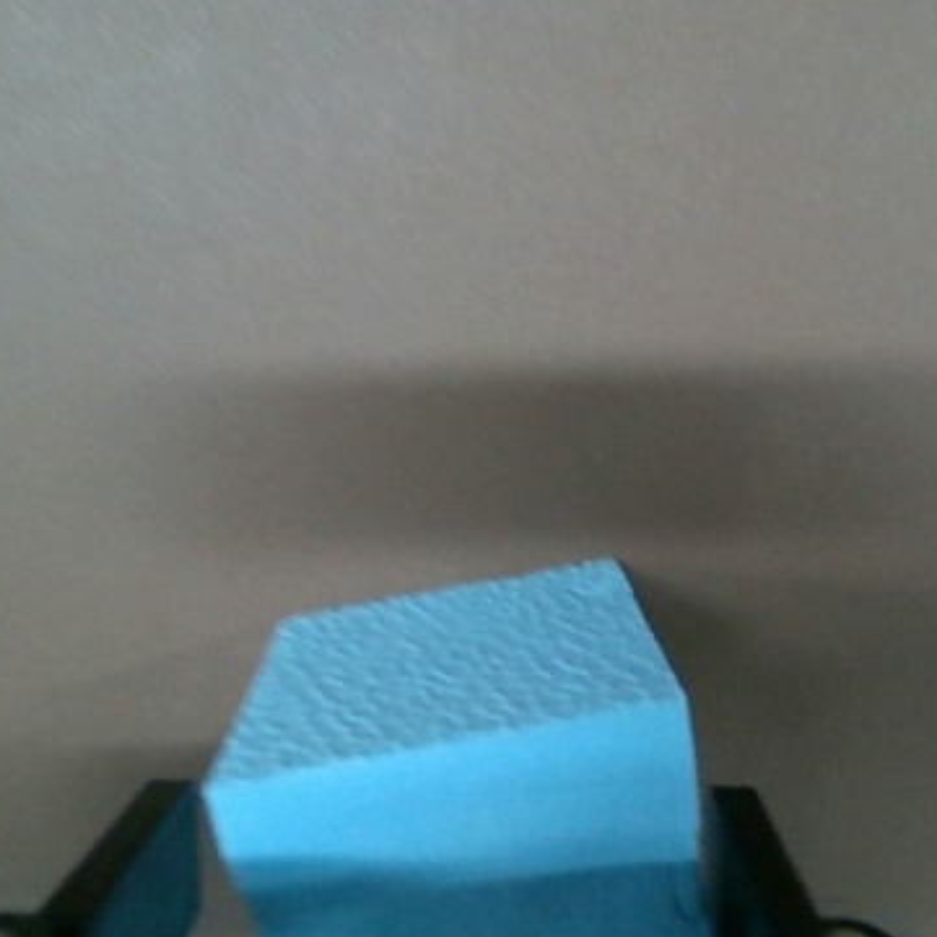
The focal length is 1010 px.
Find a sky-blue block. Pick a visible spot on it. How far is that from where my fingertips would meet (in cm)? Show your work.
Where the fingertips would meet: at (453, 817), depth ≈ 16.4 cm
Sky-blue block: at (452, 782), depth ≈ 12.9 cm
Ahead = object depth − fingertip depth = 12.9 − 16.4 = -3.5 cm
Right of the fingertips ≈ 0.2 cm
Down from the fingertips ≈ -1.8 cm
Straight-line distance = √(ahead² + right² + down²) = √((-3.5)² + 0.2² + (-1.8)²) = 3.9 cm
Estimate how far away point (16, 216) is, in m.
0.162
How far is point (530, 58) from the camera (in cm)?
16.1
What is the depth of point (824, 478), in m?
0.182
